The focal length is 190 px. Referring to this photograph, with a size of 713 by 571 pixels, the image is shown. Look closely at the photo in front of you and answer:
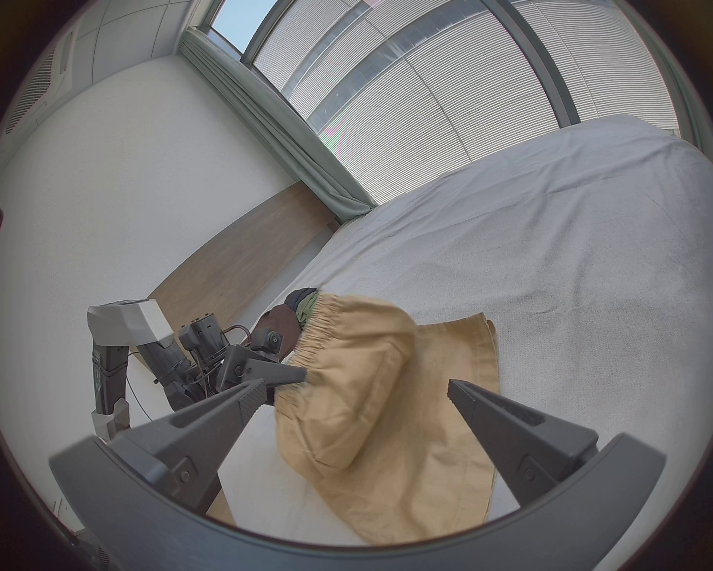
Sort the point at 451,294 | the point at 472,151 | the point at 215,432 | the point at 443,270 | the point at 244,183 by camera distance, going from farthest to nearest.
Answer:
the point at 244,183 > the point at 472,151 > the point at 443,270 > the point at 451,294 > the point at 215,432

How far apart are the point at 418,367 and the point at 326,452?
0.141 metres

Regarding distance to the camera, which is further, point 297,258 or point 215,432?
point 297,258

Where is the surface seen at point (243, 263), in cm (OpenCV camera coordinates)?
(-60.8, -12.5, 95.1)

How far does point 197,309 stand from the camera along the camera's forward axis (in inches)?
29.97

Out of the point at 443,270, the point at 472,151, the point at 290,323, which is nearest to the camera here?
the point at 443,270

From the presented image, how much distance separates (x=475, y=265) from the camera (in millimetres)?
294

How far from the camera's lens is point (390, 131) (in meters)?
0.918

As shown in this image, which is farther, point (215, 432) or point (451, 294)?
point (451, 294)

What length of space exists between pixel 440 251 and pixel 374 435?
1.179ft

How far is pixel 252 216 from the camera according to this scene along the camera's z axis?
1032mm

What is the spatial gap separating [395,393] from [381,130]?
4.151 ft

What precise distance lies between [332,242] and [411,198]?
531 mm

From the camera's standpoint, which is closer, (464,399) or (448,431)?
(464,399)

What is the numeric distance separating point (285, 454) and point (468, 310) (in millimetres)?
272

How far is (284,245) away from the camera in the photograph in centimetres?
112.8

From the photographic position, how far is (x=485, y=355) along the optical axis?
17.9 centimetres

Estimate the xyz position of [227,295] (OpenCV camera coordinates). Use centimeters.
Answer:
(-64.9, 4.7, 87.2)

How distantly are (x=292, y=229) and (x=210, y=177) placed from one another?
0.620 meters

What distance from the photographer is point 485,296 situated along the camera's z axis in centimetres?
24.0

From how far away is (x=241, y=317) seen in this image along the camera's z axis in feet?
2.947

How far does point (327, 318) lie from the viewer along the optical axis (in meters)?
0.184

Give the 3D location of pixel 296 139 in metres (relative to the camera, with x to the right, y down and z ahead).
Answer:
(-0.375, -0.942, 1.027)
